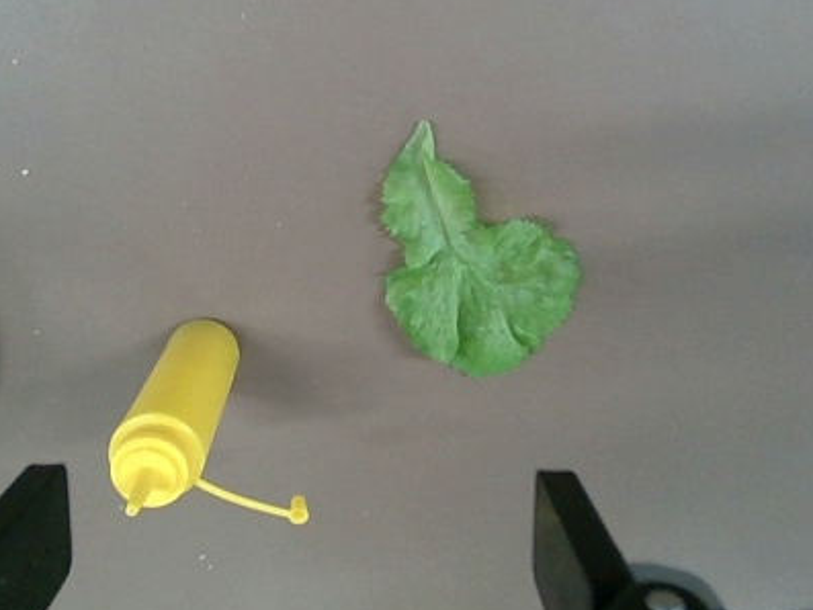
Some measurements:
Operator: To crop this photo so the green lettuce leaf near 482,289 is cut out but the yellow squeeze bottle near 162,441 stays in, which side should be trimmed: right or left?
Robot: right
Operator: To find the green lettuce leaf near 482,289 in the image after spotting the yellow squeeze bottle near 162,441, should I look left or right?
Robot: right
